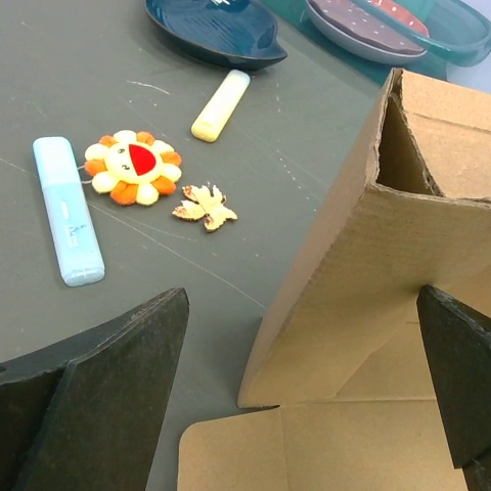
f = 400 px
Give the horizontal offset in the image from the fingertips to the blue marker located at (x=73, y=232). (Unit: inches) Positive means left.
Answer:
+6
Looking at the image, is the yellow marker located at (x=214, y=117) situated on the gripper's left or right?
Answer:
left
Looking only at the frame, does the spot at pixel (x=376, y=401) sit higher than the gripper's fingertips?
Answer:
No
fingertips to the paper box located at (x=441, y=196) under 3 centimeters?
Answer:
No
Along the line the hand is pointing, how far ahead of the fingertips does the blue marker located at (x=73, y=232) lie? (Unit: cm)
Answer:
8
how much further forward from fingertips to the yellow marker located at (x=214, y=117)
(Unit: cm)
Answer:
24
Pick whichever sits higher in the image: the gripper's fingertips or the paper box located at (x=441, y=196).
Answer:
The paper box located at (x=441, y=196)
